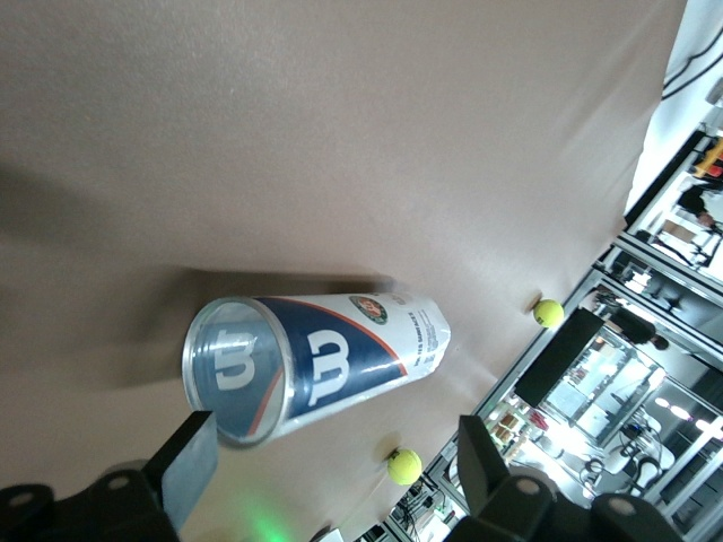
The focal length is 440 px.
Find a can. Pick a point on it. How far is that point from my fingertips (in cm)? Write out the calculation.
Where the fingertips would meet: pixel (337, 441), depth: about 16.4 cm
Can: pixel (240, 367), depth: about 24.8 cm
Forward = object depth - fingertip depth = 24.8 - 16.4 = 8.4 cm
Right of the fingertips: about -6.0 cm
Down from the fingertips: about -1.0 cm
Distance = sqrt(forward^2 + right^2 + down^2) = sqrt(8.4^2 + (-6.0)^2 + (-1.0)^2) = 10.4 cm
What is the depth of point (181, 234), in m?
0.193
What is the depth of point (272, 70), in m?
0.177
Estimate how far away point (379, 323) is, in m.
0.279
